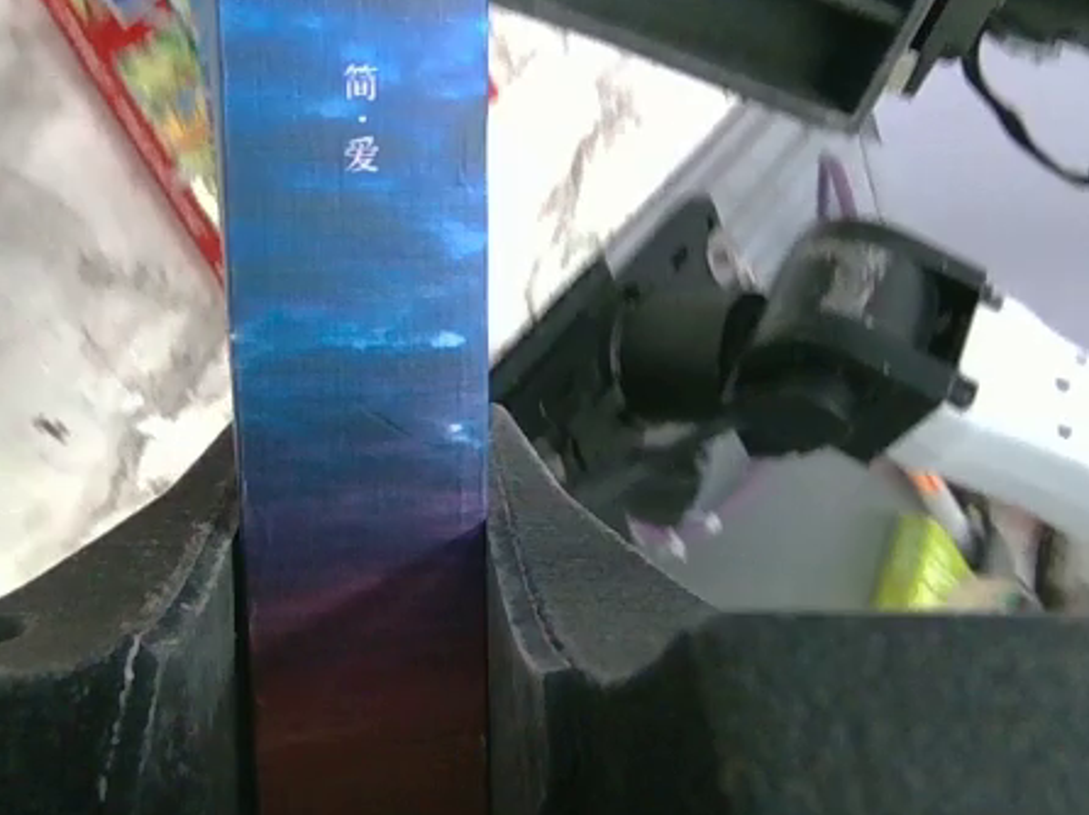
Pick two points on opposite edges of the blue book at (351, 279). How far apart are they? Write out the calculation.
Physical span ≈ 2.4 cm
Edge pixels: (228, 279), (484, 279)
Apparent span = 484 - 228 = 256 px
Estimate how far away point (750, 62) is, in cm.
21.0
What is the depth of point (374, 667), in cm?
10.4
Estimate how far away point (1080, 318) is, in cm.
68.2
